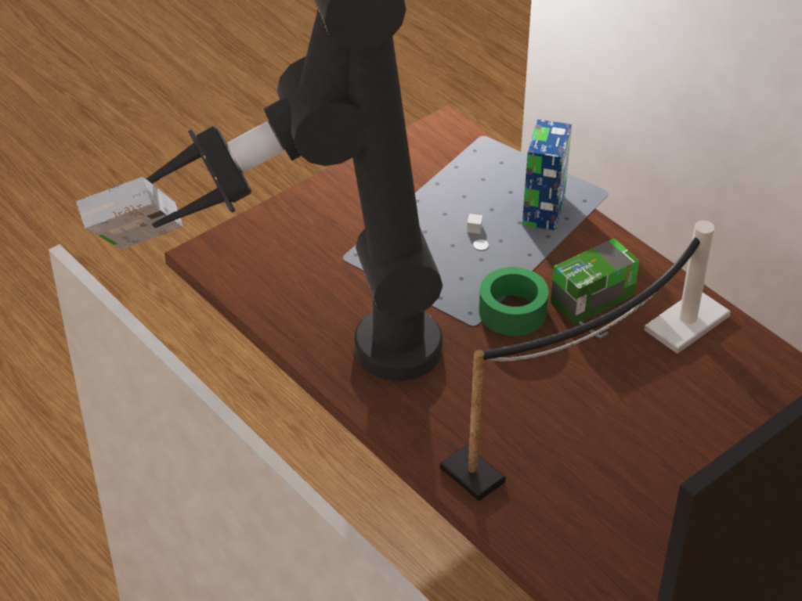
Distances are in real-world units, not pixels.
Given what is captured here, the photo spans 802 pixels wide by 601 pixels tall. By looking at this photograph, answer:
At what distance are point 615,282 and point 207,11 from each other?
245.7 centimetres

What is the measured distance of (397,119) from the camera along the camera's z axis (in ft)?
6.961

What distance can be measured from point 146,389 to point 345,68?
65.4 centimetres

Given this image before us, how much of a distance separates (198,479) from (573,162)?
1067 millimetres

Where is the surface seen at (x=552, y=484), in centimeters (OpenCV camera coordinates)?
(21.8, 26.5, 228.4)

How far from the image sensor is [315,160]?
2129 millimetres

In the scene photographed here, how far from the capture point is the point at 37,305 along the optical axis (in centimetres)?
375.4

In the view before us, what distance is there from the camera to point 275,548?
2.294 m

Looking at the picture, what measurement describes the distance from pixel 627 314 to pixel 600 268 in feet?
0.531

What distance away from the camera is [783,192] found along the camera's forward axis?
8.727ft

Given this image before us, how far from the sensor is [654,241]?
2.994 meters

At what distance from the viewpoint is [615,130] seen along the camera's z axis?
2931mm

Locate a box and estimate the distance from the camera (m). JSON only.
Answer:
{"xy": [594, 281], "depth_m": 2.477}

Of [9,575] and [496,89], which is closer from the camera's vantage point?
[9,575]

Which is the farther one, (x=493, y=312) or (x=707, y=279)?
(x=707, y=279)

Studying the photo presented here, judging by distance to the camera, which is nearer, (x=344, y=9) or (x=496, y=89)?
(x=344, y=9)

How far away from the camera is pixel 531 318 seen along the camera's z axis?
2.481 meters

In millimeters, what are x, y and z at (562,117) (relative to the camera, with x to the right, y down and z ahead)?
(310, -350, 3039)
